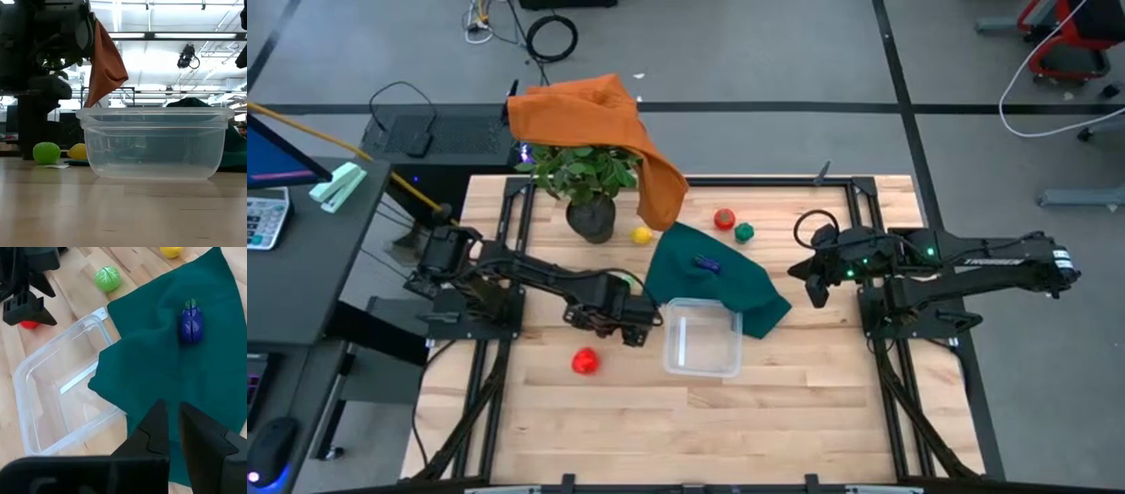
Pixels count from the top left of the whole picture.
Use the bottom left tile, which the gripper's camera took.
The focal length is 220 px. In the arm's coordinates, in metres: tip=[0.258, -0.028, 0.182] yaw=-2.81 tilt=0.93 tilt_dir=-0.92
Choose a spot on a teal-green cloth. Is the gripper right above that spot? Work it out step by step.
Teal-green cloth: at (190, 377)
Spot straight below the gripper: (219, 459)
Gap right in the image ≈ -0.021 m
Gap up in the image ≈ 0.108 m
Image right, in the arm's axes = (cos(yaw), sin(yaw)) = (cos(-2.81), sin(-2.81)) = (-0.946, -0.326)
Image up, in the arm's axes = (-sin(yaw), cos(yaw)) = (0.326, -0.946)
Move = gap right × image right + gap up × image up = -0.021 × (-0.946, -0.326) + 0.108 × (0.326, -0.946) = (0.055, -0.095) m
Goal = tip + move = (0.258, -0.028) + (0.055, -0.095) = (0.313, -0.123) m
Distance to move = √(0.055² + (-0.095)²) = 0.110 m
Lined up (within 0.02 m)? 0.110 ≥ 0.02, so no
